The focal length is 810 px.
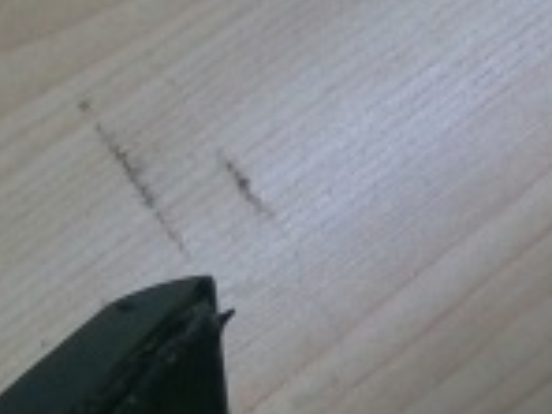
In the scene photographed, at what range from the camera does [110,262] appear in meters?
0.205

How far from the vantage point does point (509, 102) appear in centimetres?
17.4

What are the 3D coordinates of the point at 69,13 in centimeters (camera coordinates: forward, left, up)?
(20.7, 4.5, 4.4)

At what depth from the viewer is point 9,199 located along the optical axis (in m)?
0.213

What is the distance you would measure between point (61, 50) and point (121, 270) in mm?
53

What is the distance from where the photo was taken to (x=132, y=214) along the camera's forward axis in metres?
0.203

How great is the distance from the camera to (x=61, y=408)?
7.2 centimetres

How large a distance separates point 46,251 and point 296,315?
62 millimetres

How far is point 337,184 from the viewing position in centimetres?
18.7

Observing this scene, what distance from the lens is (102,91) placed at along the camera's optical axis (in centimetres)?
20.4

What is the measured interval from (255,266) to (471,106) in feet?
0.203

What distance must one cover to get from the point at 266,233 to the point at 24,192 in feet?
0.196

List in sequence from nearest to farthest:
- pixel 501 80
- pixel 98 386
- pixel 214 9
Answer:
1. pixel 98 386
2. pixel 501 80
3. pixel 214 9

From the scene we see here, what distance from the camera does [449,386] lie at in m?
0.179

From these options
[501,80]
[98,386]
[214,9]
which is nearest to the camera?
[98,386]

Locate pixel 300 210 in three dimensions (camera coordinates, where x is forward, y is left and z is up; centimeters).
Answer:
(19.0, -0.6, -0.1)

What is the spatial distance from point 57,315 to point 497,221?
10.8cm

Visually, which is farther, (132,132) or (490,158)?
(132,132)

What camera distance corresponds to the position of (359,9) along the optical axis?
0.604 ft

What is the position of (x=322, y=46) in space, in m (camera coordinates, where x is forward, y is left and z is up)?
(0.187, -0.011, 0.036)

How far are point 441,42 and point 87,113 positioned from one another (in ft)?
0.277

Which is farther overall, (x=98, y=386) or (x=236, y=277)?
(x=236, y=277)
